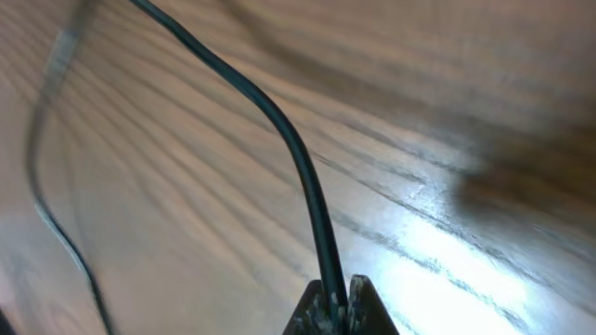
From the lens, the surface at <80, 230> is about 31.3 centimeters away.
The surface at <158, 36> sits 19.0 centimeters from the camera.
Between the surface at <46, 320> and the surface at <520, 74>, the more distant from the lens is the surface at <46, 320>.
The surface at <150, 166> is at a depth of 22.0 centimeters.
